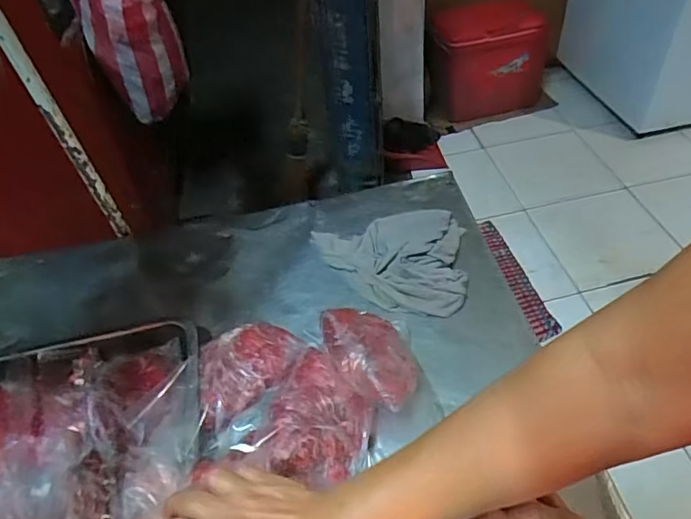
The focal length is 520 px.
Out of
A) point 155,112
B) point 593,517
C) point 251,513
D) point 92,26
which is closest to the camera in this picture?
point 251,513

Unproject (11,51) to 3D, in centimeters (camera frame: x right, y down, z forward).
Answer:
(-39.4, -24.8, 66.2)

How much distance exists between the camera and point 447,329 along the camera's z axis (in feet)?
2.176

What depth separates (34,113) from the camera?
0.750 metres

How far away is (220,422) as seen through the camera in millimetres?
589

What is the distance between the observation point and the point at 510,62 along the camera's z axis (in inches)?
76.60

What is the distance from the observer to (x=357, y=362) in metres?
0.566

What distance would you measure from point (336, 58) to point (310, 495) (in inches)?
48.04

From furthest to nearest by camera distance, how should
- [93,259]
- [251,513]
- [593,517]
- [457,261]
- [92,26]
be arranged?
1. [92,26]
2. [93,259]
3. [457,261]
4. [593,517]
5. [251,513]

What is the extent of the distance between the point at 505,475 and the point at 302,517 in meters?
0.157

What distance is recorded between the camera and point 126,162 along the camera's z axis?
143.6cm

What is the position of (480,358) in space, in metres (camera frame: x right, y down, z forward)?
(0.172, 0.126, 0.639)

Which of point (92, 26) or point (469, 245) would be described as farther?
point (92, 26)

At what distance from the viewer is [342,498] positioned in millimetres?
378

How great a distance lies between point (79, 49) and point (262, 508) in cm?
122.7

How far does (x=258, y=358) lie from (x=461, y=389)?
243 millimetres

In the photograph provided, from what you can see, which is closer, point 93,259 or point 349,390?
point 349,390

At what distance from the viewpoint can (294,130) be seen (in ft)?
5.251

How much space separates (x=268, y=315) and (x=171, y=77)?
2.987ft

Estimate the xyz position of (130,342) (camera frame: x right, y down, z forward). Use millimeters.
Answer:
(-262, 103, 672)

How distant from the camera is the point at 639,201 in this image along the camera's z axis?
1.682m

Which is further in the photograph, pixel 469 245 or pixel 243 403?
pixel 469 245

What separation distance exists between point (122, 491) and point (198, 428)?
8.6 centimetres
